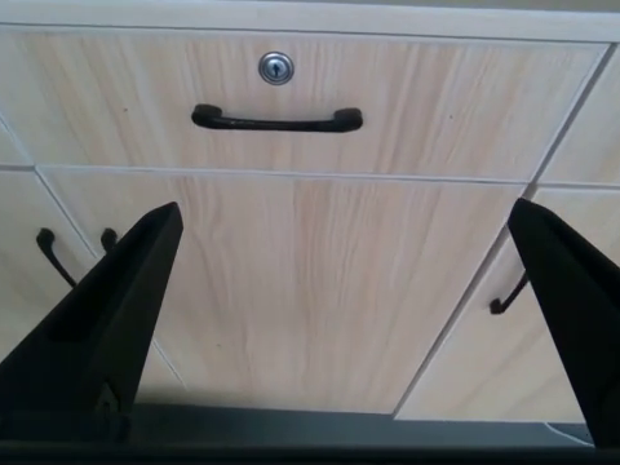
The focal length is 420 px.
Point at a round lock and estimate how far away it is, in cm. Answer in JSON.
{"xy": [277, 67], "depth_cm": 24.9}
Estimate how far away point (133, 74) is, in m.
0.250
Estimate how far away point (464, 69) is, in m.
0.255
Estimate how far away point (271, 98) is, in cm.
26.8
